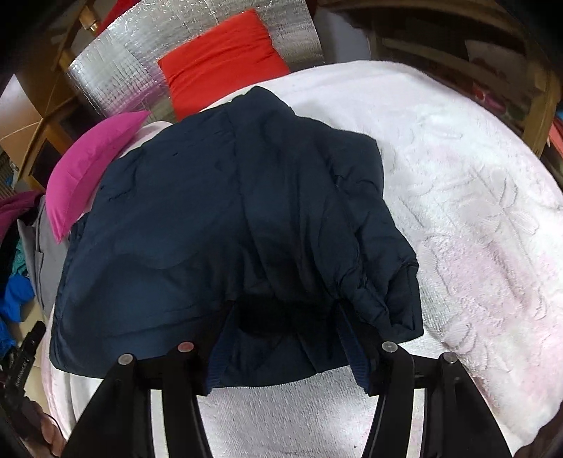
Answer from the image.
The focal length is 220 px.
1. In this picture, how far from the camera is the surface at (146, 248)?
about 5.3 inches
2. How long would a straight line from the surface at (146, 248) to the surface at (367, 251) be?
about 5.9 inches
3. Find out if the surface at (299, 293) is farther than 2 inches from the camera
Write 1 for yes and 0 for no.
1
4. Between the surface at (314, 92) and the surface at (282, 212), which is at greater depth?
the surface at (314, 92)
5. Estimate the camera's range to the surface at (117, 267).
about 5.3 inches
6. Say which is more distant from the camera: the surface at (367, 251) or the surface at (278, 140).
the surface at (278, 140)
